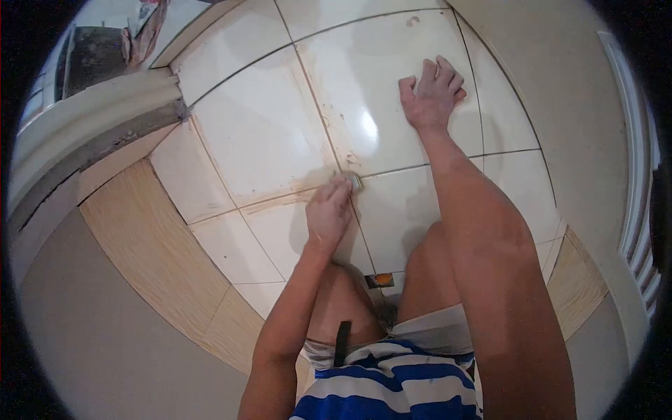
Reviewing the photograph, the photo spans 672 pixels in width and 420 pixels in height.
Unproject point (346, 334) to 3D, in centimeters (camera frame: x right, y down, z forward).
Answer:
(1.8, 25.6, 42.5)

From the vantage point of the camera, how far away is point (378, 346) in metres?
0.36

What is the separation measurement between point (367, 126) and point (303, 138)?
5.02 inches

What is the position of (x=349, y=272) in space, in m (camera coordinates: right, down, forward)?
(0.027, 0.134, 0.524)

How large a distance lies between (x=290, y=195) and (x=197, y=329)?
0.57m

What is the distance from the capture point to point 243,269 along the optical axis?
0.69 metres

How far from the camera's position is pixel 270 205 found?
517mm

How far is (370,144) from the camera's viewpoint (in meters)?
0.39

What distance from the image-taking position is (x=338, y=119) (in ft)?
1.22

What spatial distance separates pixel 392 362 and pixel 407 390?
3.60 inches

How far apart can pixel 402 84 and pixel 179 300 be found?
0.82m

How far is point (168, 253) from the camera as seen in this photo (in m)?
0.53

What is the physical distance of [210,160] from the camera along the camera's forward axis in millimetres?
461

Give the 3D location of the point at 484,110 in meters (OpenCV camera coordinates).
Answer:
(0.277, -0.204, 0.301)

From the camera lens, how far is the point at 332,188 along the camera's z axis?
38.0 cm

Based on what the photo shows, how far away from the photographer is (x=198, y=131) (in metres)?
0.42
